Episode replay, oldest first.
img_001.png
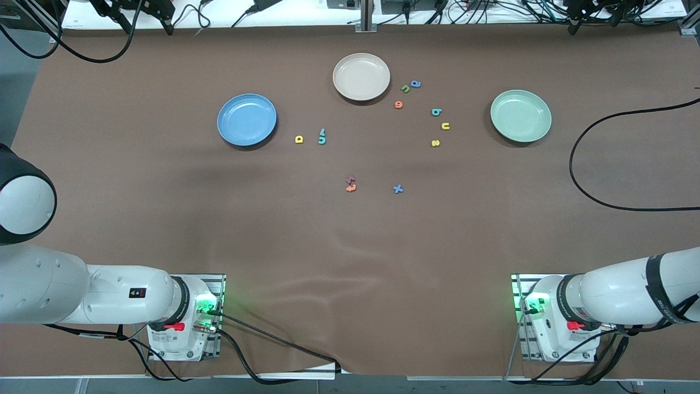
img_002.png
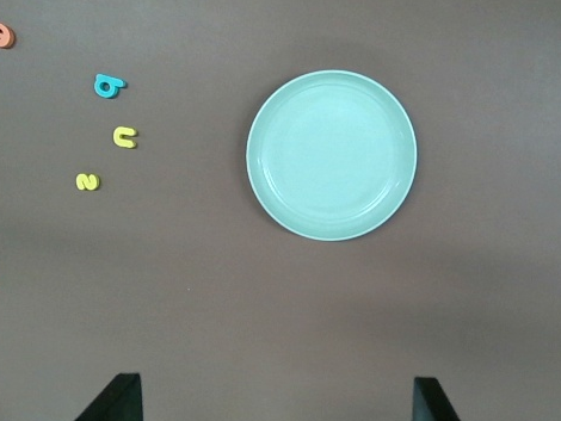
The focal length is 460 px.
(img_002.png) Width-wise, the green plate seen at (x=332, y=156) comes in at 20 cm.
